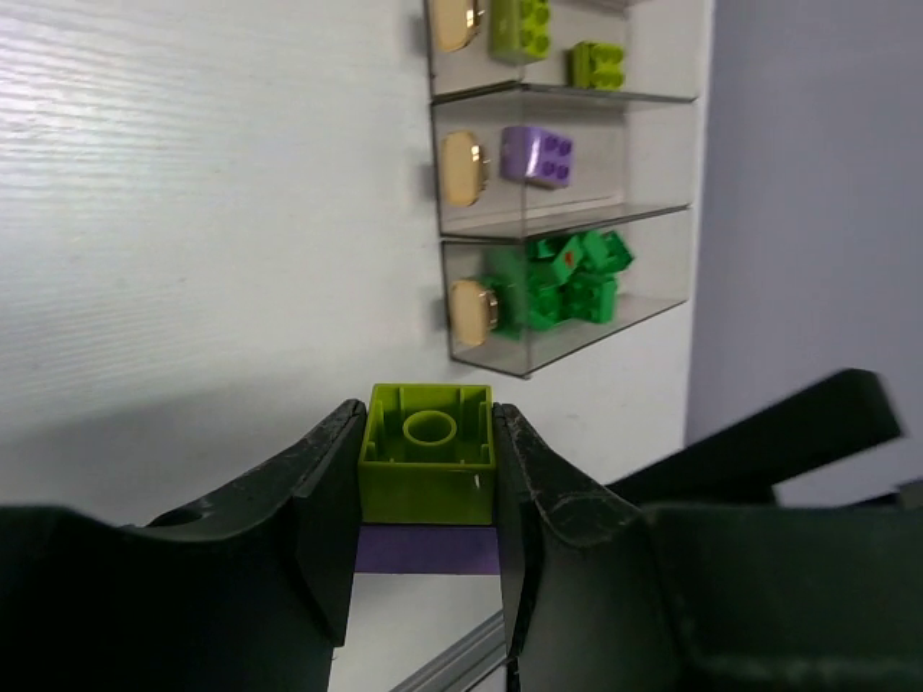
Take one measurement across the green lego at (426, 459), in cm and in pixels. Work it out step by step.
True size ≈ 3.6 cm
Opposite edges: (425, 522), (428, 385)
Size in pixels = √((428 - 425)² + (522 - 385)²) = 137 px
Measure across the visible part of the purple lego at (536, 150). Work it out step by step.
True size ≈ 3.6 cm
Opposite edges: (534, 183), (538, 127)
Size in pixels = √((538 - 534)² + (183 - 127)²) = 56 px
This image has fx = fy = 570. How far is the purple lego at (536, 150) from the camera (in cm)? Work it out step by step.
Distance from the camera = focal length × true size / size in pixels = 570 × 3.6 / 56 = 36.6 cm
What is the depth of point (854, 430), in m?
0.161
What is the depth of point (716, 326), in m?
0.671
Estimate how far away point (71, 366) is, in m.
0.226
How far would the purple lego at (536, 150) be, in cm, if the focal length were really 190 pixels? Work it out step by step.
Distance from the camera = focal length × true size / size in pixels = 190 × 3.6 / 56 = 12.2 cm
